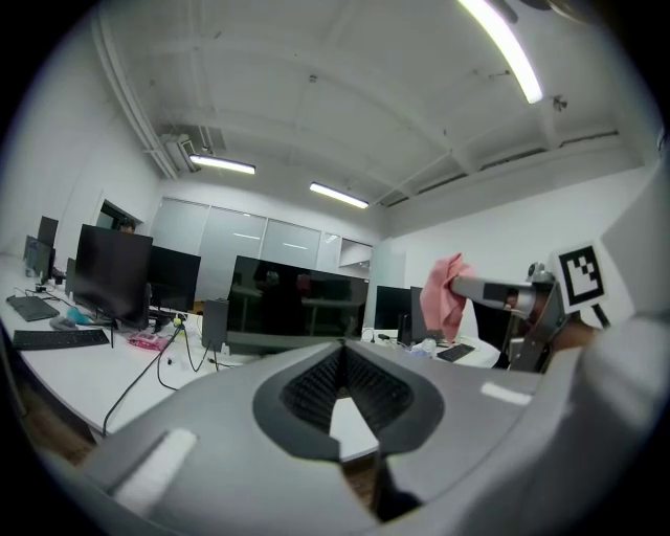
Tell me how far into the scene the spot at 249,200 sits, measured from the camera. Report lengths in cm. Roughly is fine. Depth: 280cm.
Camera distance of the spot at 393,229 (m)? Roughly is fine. Roughly 3.89m from the viewpoint.
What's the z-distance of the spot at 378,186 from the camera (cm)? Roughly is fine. 353cm, roughly.
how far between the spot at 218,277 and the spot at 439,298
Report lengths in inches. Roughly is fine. 128in or so.
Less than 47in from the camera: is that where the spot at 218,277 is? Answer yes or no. no
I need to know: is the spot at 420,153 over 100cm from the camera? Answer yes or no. yes
